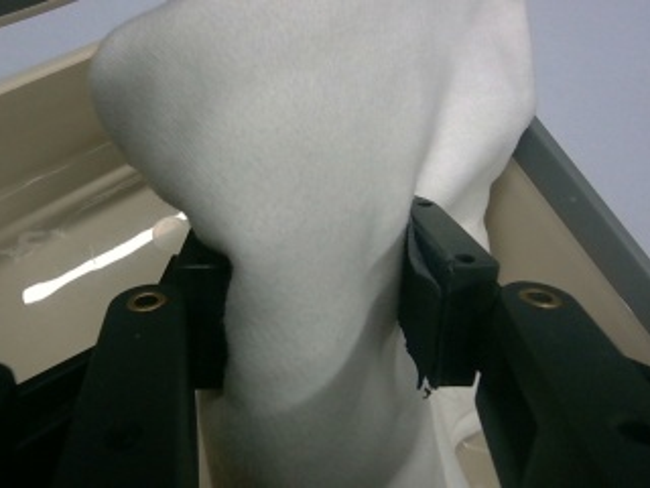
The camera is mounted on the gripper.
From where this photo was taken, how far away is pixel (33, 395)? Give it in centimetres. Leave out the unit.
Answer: 6.0
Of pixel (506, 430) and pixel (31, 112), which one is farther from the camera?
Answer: pixel (31, 112)
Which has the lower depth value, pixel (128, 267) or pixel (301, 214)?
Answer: pixel (301, 214)
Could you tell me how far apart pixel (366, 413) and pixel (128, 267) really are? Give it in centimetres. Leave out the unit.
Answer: 12.9
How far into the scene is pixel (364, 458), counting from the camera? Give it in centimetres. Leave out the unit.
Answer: 9.1
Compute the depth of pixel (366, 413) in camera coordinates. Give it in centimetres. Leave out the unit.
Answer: 9.1
